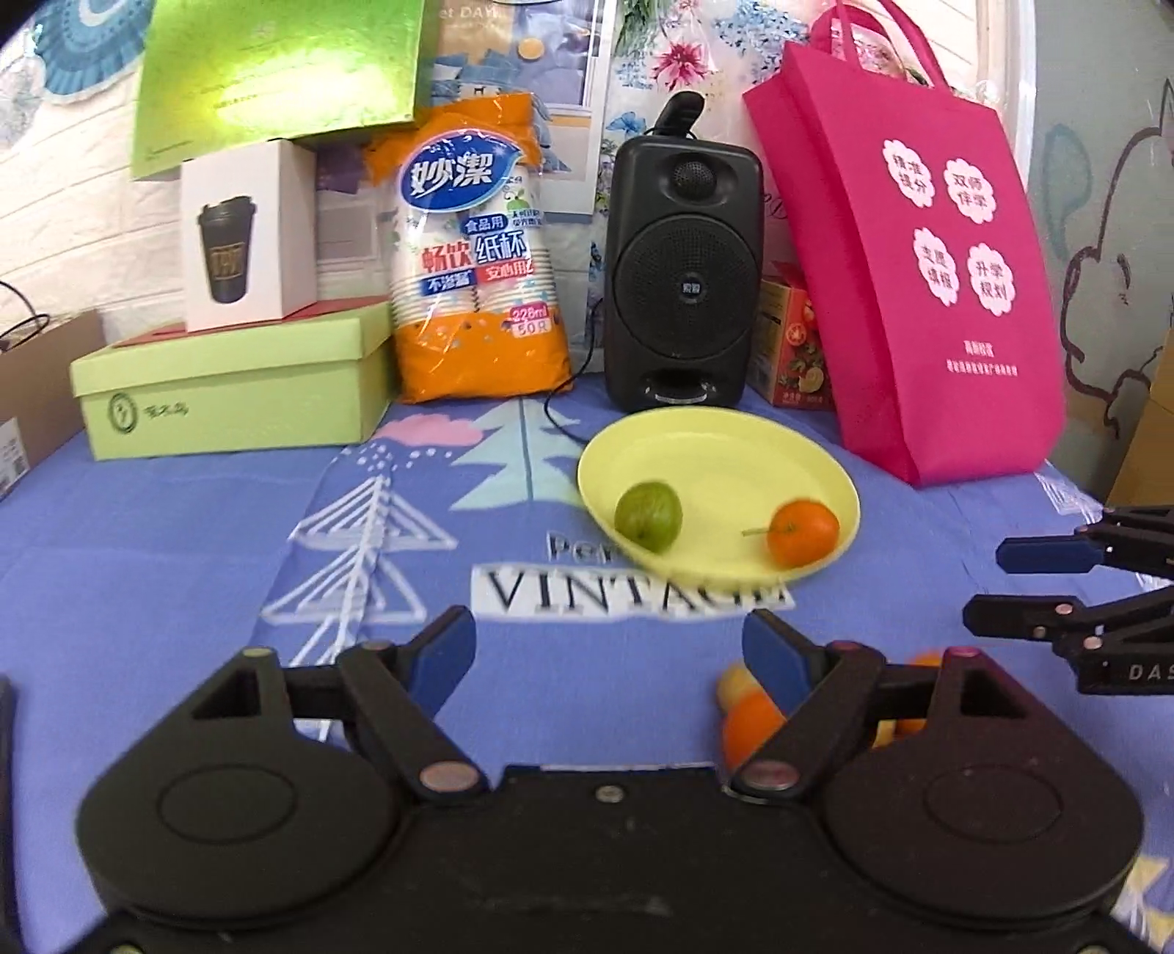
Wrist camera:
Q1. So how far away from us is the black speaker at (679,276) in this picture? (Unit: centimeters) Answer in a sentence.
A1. The estimated depth of the black speaker at (679,276) from the camera is 42 centimeters.

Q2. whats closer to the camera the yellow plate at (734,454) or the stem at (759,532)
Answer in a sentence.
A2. Measured from the camera, the closer of the yellow plate at (734,454) and the stem at (759,532) is the stem.

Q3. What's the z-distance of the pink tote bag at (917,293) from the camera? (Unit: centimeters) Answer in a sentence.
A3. In camera coordinates, the pink tote bag at (917,293) has a depth of 39 centimeters.

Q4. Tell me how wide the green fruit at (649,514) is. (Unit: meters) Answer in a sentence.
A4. The green fruit at (649,514) measures 0.04 meters across.

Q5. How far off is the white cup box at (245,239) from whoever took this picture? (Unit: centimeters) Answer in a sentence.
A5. The white cup box at (245,239) sits 35 centimeters from the camera.

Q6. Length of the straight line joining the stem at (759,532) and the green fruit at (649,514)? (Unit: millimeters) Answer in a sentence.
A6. The vector from the stem at (759,532) to the green fruit at (649,514) has a length of 80 millimeters.

